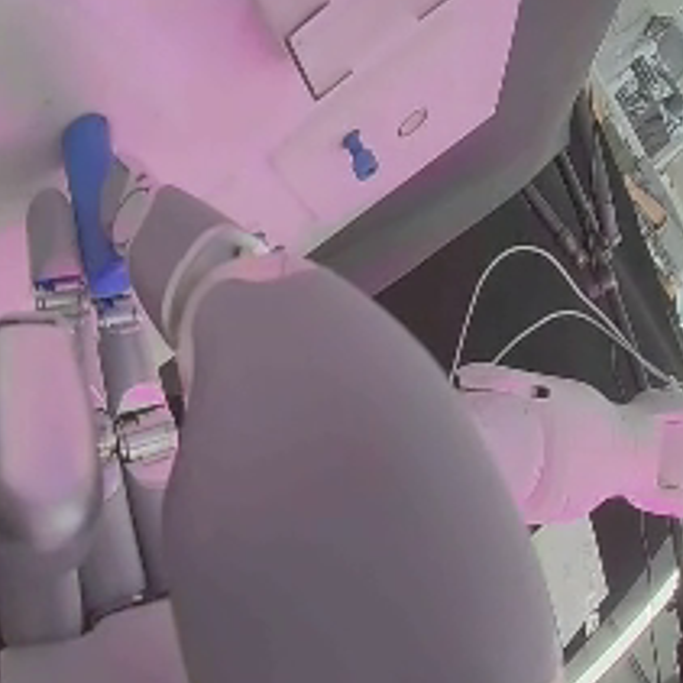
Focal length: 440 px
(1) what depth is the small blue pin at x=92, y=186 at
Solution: Along the camera's viewing axis, the small blue pin at x=92, y=186 is 4.4 inches out.
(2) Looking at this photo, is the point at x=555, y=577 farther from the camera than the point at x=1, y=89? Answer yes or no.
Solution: Yes.
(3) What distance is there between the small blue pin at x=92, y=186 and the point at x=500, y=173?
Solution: Measured point to point, the small blue pin at x=92, y=186 and the point at x=500, y=173 are 20.5 inches apart.
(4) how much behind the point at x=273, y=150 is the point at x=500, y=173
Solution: Measured from the camera, the point at x=500, y=173 sits behind the point at x=273, y=150 by 12.8 inches.
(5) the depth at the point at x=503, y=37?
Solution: The point at x=503, y=37 has a depth from the camera of 9.6 inches.
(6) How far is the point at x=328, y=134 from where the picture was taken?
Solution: The distance between the camera and the point at x=328, y=134 comes out to 8.7 inches.
